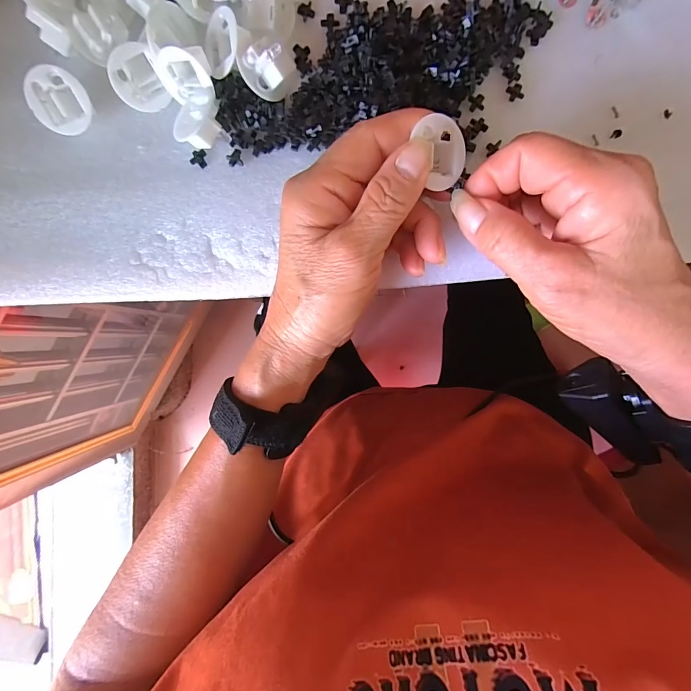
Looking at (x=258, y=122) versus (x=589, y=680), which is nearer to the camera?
(x=589, y=680)

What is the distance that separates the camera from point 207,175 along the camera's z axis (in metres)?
0.22

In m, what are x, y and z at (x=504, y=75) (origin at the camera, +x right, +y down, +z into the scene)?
(0.095, -0.162, 0.216)

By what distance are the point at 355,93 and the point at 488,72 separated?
83 mm

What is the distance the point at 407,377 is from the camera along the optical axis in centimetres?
98.4

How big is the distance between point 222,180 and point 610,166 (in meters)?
0.20

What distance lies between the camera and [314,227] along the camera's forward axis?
0.541 ft

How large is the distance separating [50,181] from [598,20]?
13.70 inches

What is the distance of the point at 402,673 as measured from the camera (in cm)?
13.4

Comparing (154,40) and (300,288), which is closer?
(300,288)

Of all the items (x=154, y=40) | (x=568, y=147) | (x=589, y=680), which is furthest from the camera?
(x=154, y=40)

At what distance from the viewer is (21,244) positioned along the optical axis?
22.5 centimetres

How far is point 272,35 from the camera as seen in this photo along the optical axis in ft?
0.68

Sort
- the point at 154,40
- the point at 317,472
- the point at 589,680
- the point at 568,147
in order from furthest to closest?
the point at 317,472 → the point at 154,40 → the point at 568,147 → the point at 589,680

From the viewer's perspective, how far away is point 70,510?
95.1 cm

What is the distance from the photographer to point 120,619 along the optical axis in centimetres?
19.2

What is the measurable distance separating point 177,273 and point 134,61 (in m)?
0.12

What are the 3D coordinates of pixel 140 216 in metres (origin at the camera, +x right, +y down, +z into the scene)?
(-0.127, -0.080, 0.222)

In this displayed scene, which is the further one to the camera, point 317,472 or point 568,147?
point 317,472

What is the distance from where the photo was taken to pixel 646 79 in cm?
21.4

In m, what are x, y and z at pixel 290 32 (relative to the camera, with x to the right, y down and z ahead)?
(-0.032, -0.186, 0.214)

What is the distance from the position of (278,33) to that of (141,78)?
85mm

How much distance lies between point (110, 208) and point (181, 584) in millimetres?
225
